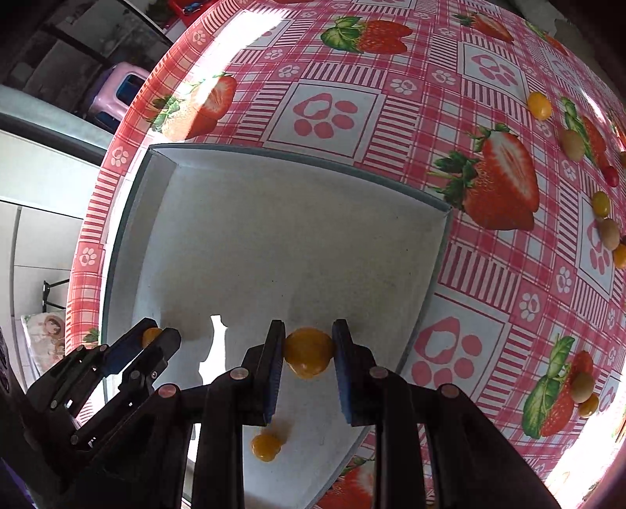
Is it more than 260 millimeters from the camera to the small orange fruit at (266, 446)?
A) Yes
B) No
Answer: B)
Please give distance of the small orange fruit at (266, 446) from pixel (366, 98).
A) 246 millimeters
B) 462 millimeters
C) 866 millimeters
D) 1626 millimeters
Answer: A)
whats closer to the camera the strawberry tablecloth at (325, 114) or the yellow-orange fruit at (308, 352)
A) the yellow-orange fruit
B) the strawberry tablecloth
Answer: A)
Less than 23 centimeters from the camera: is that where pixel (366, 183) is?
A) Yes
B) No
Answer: A)
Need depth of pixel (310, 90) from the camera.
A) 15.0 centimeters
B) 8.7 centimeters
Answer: A)
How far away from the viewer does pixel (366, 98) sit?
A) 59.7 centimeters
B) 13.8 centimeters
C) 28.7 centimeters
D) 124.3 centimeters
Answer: B)
